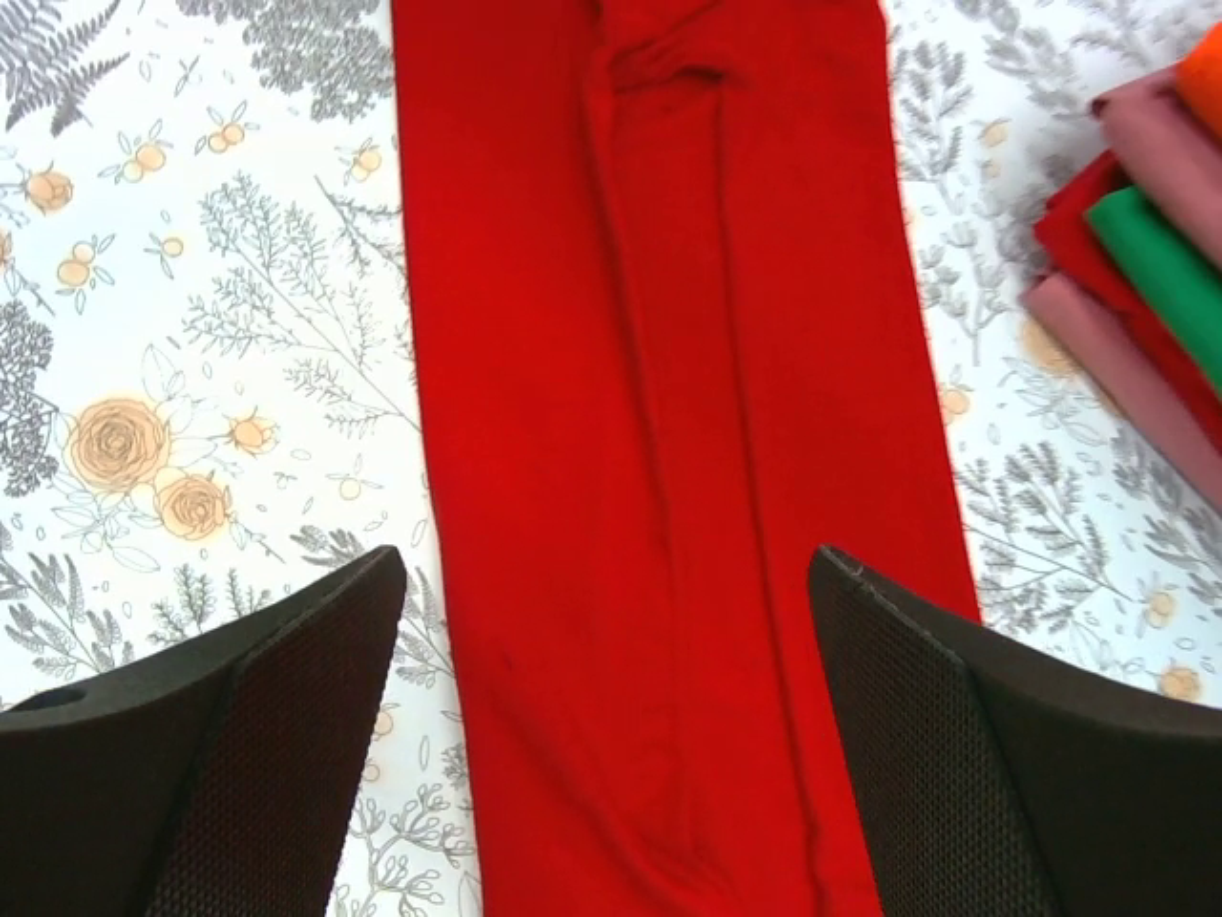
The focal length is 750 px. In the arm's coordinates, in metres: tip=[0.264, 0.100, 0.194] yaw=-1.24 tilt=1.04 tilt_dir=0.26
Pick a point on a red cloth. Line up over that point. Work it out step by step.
Red cloth: at (676, 383)
Spot straight below the gripper: (562, 576)
Gap right in the picture: about 0.050 m
Gap up in the picture: about 0.087 m
Picture right, in the arm's axes = (cos(yaw), sin(yaw)) = (cos(-1.24), sin(-1.24)) = (0.325, -0.946)
Picture up, in the arm's axes = (-sin(yaw), cos(yaw)) = (0.946, 0.325)
Move = gap right * picture right + gap up * picture up = 0.050 * (0.325, -0.946) + 0.087 * (0.946, 0.325) = (0.099, -0.019) m
Target = tip + move = (0.264, 0.100) + (0.099, -0.019) = (0.363, 0.081) m
Distance to move = sqrt(0.099^2 + (-0.019)^2) = 0.101 m
Lined up already (within 0.02 m)? 0.101 >= 0.02, so no
